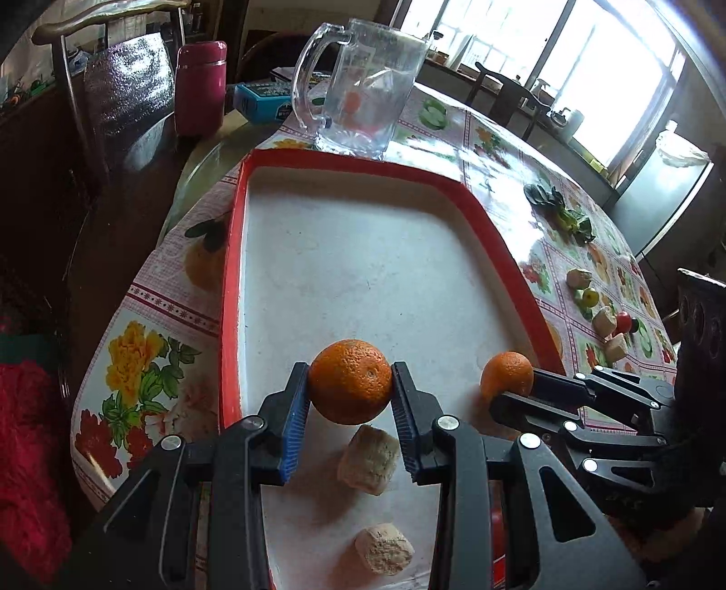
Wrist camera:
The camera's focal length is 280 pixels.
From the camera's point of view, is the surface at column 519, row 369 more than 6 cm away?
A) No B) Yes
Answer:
B)
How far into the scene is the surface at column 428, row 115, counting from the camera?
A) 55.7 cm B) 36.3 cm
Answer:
B)
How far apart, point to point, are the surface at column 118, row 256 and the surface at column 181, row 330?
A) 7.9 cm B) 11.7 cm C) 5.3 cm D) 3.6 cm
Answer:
B)
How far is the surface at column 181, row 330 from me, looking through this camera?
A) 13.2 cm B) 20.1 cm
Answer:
A)
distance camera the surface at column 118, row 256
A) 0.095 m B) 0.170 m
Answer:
B)
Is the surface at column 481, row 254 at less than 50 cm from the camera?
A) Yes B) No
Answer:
A)
